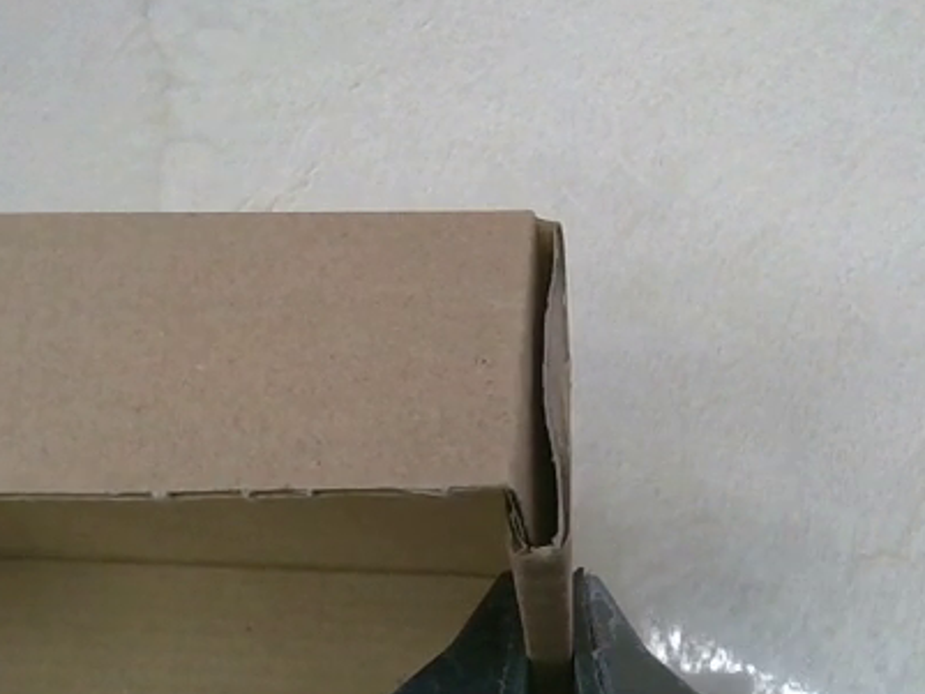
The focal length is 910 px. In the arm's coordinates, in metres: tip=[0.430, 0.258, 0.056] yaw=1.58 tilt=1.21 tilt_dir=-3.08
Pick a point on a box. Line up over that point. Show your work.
Box: at (155, 476)
Where the gripper would land: (552, 593)
Offset right in the image ≈ -0.029 m
Offset up in the image ≈ -0.002 m
Image right, in the arm's axes = (cos(yaw), sin(yaw)) = (cos(1.58), sin(1.58)) = (-0.009, 1.000)
Image up, in the arm's axes = (-sin(yaw), cos(yaw)) = (-1.000, -0.009)
Move = offset right · image right + offset up · image up = -0.029 · (-0.009, 1.000) + (-0.002) · (-1.000, -0.009) = (0.002, -0.029) m
New position = tip + move = (0.430, 0.258) + (0.002, -0.029) = (0.432, 0.229) m
Length of the move = √(0.002² + (-0.029)²) = 0.029 m
Lined up to begin with (within 0.02 m)? 0.029 ≥ 0.02, so no
